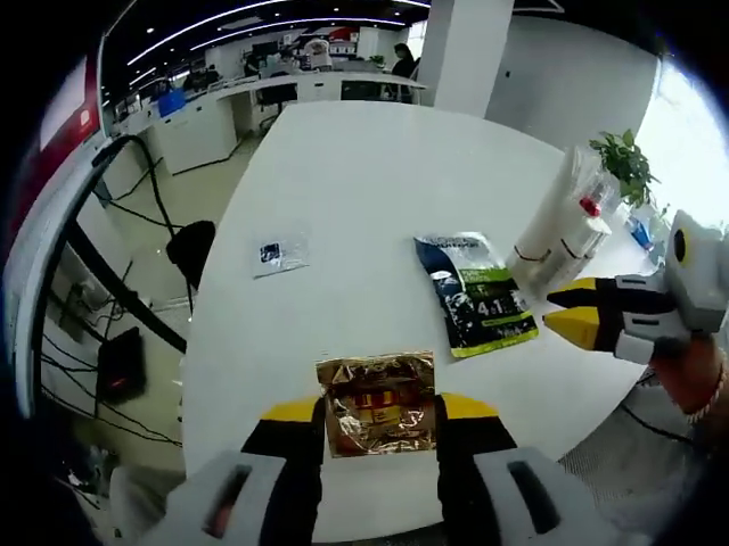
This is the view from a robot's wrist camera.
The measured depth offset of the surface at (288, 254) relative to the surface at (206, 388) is ninety-four millimetres.
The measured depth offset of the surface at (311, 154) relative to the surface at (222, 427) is two hundred sixty-two millimetres.
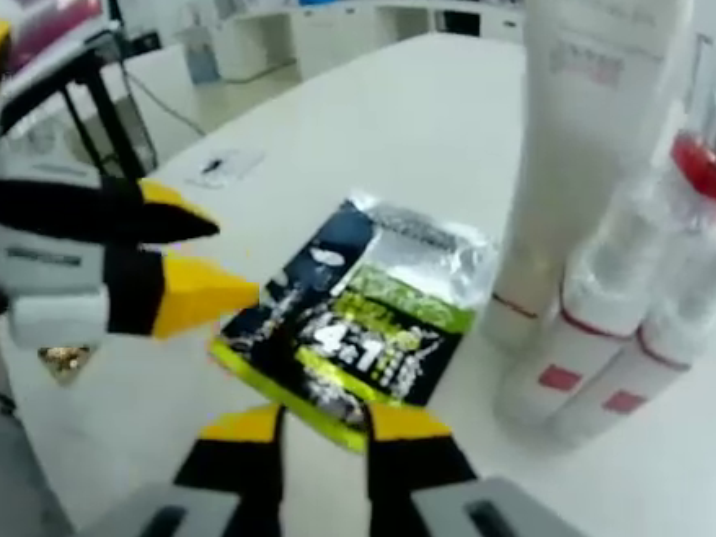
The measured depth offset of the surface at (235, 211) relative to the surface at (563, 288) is one hundred seventy-seven millimetres.
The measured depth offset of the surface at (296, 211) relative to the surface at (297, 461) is one hundred twenty-two millimetres.
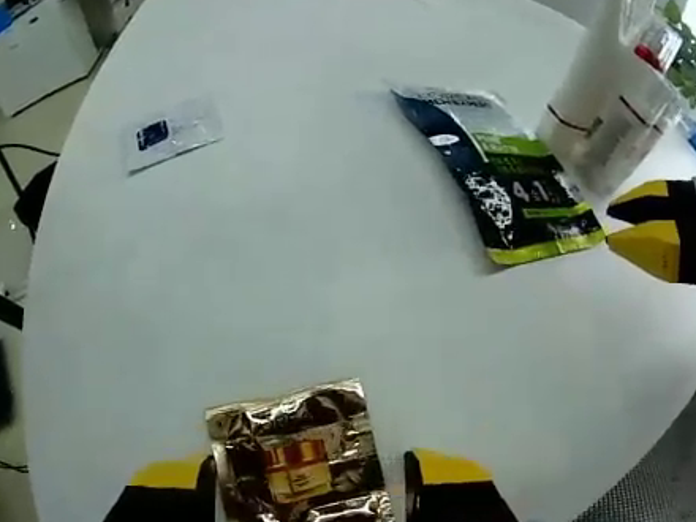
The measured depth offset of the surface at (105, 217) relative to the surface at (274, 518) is fifty-seven millimetres.
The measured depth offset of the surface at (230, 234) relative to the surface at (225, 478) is fifty-three millimetres.
